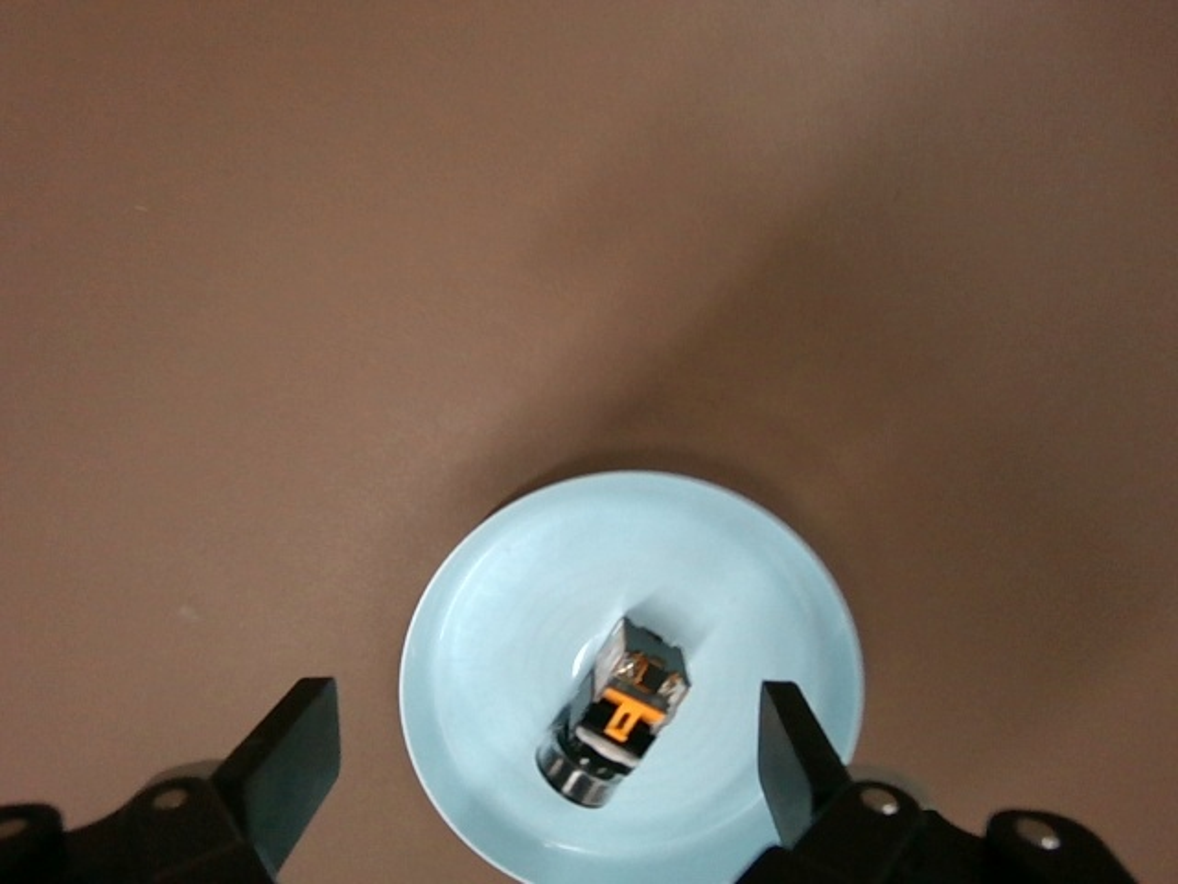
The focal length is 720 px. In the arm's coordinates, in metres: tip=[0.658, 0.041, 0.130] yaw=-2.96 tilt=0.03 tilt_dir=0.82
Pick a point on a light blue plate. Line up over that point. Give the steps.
Light blue plate: at (676, 553)
Spot straight below the gripper: (576, 572)
Gap right in the image ≈ 0.040 m
Gap up in the image ≈ 0.008 m
Image right, in the arm's axes = (cos(yaw), sin(yaw)) = (cos(-2.96), sin(-2.96)) = (-0.984, -0.181)
Image up, in the arm's axes = (-sin(yaw), cos(yaw)) = (0.181, -0.984)
Move = gap right · image right + gap up · image up = 0.040 · (-0.984, -0.181) + 0.008 · (0.181, -0.984) = (-0.038, -0.015) m
Target = tip + move = (0.658, 0.041) + (-0.038, -0.015) = (0.620, 0.026) m
Distance to move = √((-0.038)² + (-0.015)²) = 0.041 m
Lined up to begin with (within 0.02 m)? 0.041 ≥ 0.02, so no
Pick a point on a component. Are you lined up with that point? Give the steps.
Component: at (635, 686)
Spot straight below the gripper: (576, 572)
Gap right in the image ≈ 0.023 m
Gap up in the image ≈ -0.035 m
Image right, in the arm's axes = (cos(yaw), sin(yaw)) = (cos(-2.96), sin(-2.96)) = (-0.984, -0.181)
Image up, in the arm's axes = (-sin(yaw), cos(yaw)) = (0.181, -0.984)
Move = gap right · image right + gap up · image up = 0.023 · (-0.984, -0.181) + (-0.035) · (0.181, -0.984) = (-0.029, 0.030) m
Target = tip + move = (0.658, 0.041) + (-0.029, 0.030) = (0.629, 0.071) m
Distance to move = √((-0.029)² + 0.030²) = 0.042 m
Lined up (within 0.02 m)? 0.042 ≥ 0.02, so no
